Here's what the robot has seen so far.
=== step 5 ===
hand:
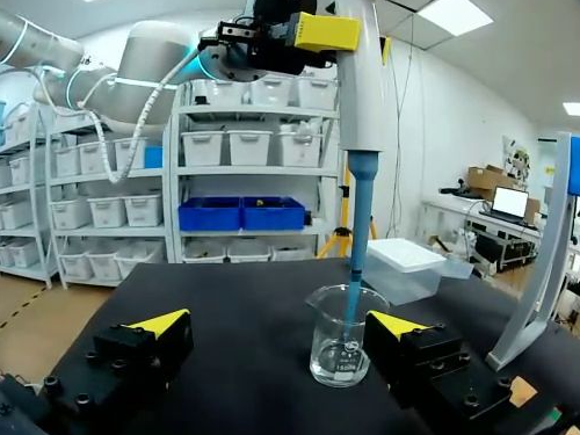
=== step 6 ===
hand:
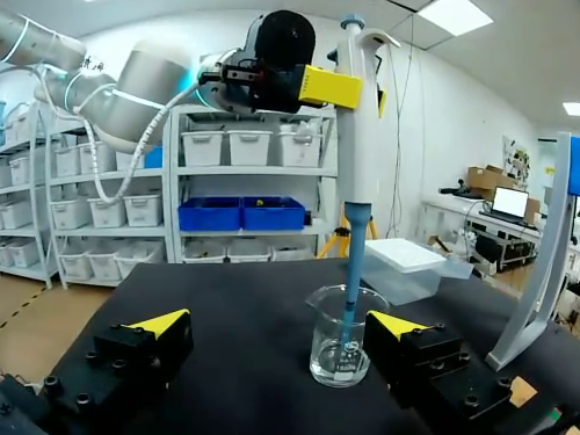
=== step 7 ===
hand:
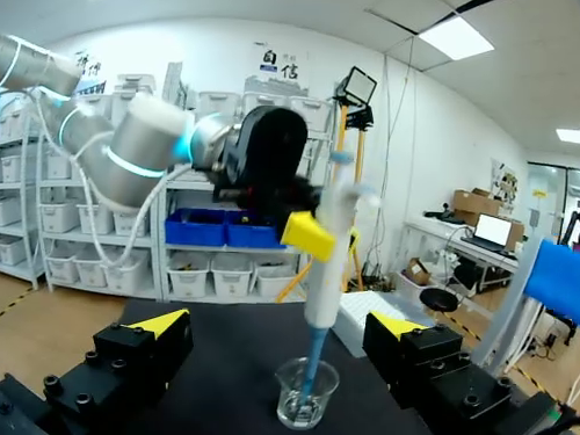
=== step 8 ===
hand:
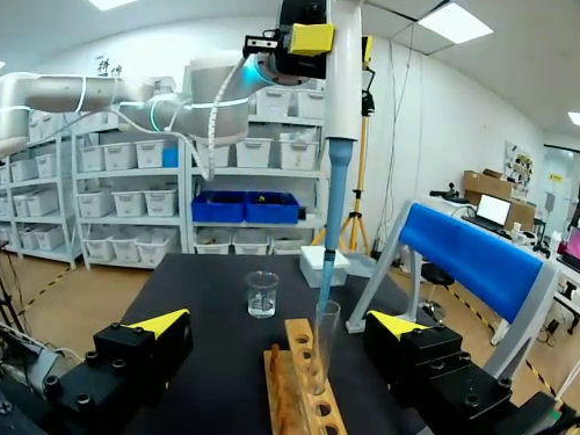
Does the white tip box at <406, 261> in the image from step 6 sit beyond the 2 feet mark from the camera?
no
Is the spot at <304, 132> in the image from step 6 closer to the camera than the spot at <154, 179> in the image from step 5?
yes
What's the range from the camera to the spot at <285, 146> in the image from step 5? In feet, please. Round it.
approx. 5 feet
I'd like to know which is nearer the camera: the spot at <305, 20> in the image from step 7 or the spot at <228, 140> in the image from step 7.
the spot at <228, 140> in the image from step 7
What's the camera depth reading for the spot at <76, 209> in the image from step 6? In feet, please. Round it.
approx. 4 feet
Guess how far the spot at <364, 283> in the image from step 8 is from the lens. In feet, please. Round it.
approx. 2 feet
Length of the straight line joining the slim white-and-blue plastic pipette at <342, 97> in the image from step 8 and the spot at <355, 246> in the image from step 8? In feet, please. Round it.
approx. 7 feet
